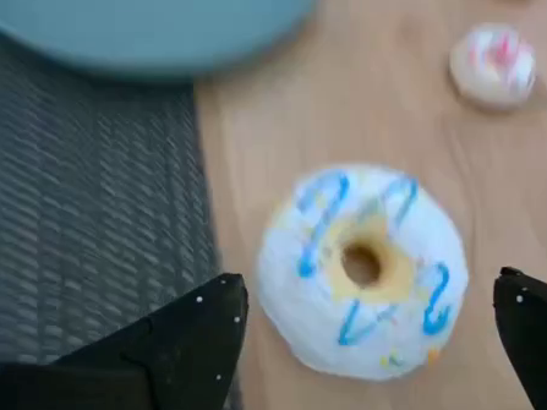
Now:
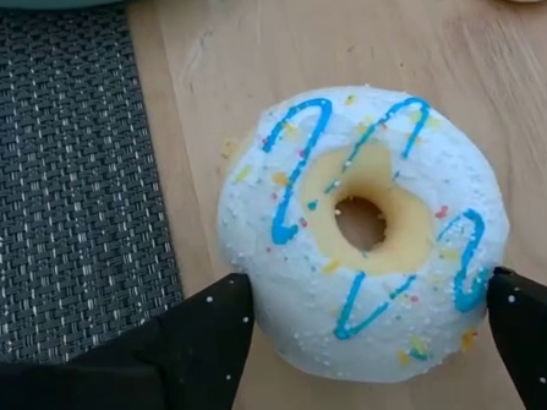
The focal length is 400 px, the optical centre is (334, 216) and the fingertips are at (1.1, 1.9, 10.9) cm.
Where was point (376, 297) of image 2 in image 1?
[368, 318]
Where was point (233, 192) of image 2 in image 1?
[273, 238]
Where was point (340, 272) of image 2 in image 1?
[344, 299]
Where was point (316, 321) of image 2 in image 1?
[324, 331]
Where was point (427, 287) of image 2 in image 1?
[405, 314]
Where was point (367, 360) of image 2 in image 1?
[358, 362]
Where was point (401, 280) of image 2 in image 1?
[387, 308]
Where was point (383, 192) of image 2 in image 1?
[380, 246]
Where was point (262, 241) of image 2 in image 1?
[290, 273]
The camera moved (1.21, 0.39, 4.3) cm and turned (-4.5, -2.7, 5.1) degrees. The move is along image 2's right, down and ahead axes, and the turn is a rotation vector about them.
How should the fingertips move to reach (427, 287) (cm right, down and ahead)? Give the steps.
Same point in image 1: (405, 314)
Lens distortion: small, but the point shifts too little to triangulate reliably
Depth by eye ≈ 9.1 cm
Right of the camera = (x - centre x) * depth / focal length = (427 - 334) * 9.1 / 400 = 2.1 cm
Down from the camera = (y - centre y) * depth / focal length = (287 - 216) * 9.1 / 400 = 1.6 cm
From the fingertips = (right, down, depth) - fingertips = (2.1, 1.6, 9.1) - (1.1, 1.9, 10.9) = (1.0, -0.3, -1.8) cm
Would the fingertips close on that exact spot? yes
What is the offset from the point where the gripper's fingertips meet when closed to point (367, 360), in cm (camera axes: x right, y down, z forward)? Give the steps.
Same point in image 1: (358, 362)
Lens distortion: small
With the camera's turn undone = (358, 362) rotated by (4.5, 2.7, -5.1) degrees = (387, 324)
Disparity in y = 324 - 360 = -36 px
Pixels from centre = 324 - 216 = 108 px
Depth = (focal length * move down - pixels from centre * move ahead) / disparity = (400 * 0.39 - 108 * 4.3) / (-36) = (156 - 464.4) / (-36) = -308.4 / (-36) = 8.6 cm
Right of the camera = (x - centre x) * depth / focal length = (367 - 334) * 8.6 / 400 = 0.7 cm
Down from the camera = (y - centre y) * depth / focal length = (360 - 216) * 8.6 / 400 = 3.1 cm
From the fingertips = (right, down, depth) - fingertips = (0.7, 3.1, 8.6) - (1.1, 1.9, 10.9) = (-0.4, 1.2, -2.3) cm
Would the fingertips close on that exact spot? maybe
